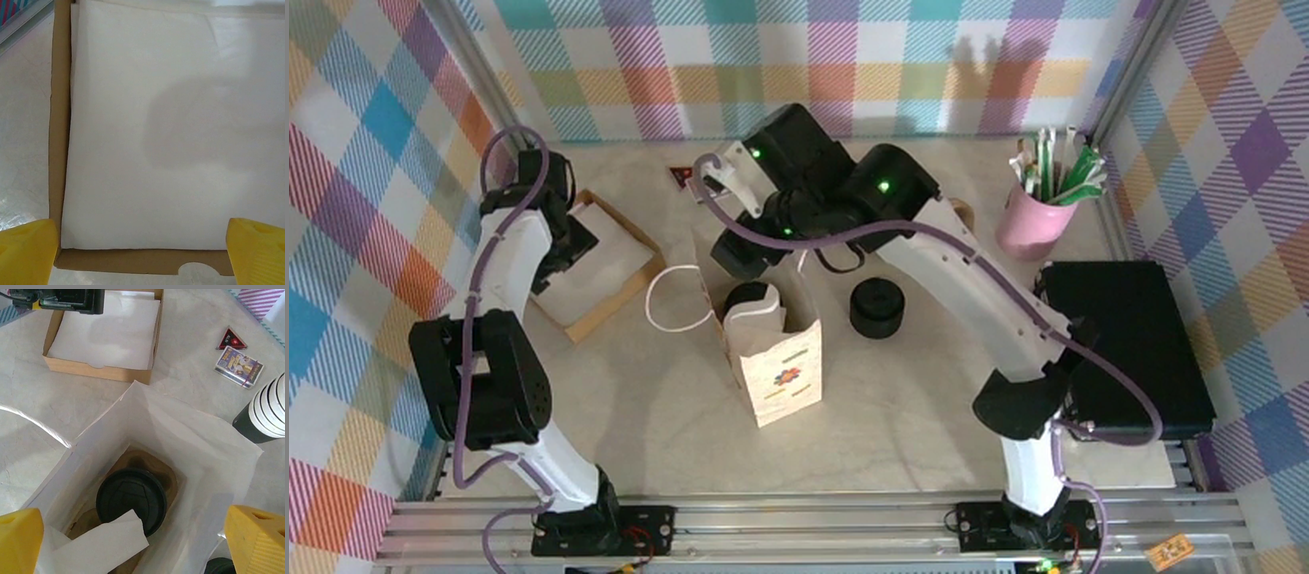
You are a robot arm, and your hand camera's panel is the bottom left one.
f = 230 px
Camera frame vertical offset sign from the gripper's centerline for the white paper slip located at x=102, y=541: down
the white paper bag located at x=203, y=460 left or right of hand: right
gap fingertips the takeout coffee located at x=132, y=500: 19 cm
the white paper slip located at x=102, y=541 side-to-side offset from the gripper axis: 3 cm to the left
